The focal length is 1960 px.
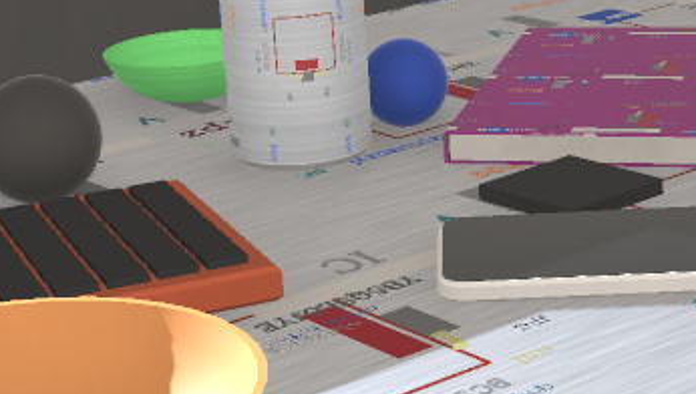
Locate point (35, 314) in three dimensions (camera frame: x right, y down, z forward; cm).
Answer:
(-10.2, 3.8, 64.0)

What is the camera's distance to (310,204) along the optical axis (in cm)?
84.0

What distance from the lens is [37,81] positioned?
0.85 meters

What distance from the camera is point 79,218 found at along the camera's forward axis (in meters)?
0.79

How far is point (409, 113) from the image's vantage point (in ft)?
3.04

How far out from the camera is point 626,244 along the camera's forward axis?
740 mm

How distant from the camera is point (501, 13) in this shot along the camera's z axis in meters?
1.17

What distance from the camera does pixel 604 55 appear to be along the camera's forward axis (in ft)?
3.26

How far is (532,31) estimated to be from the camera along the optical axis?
41.58 inches

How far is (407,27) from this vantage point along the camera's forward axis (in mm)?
1151
